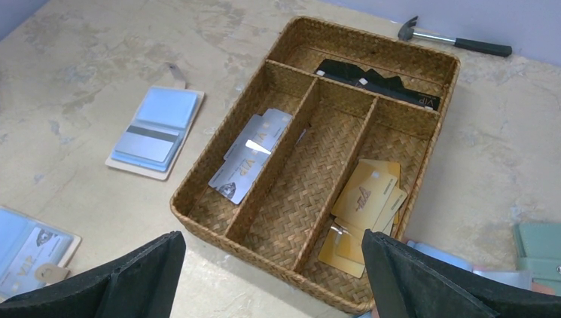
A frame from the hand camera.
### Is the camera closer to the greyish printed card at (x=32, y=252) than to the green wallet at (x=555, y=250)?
no

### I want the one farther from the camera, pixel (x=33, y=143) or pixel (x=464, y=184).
pixel (x=33, y=143)

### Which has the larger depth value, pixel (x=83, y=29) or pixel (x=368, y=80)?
pixel (x=83, y=29)

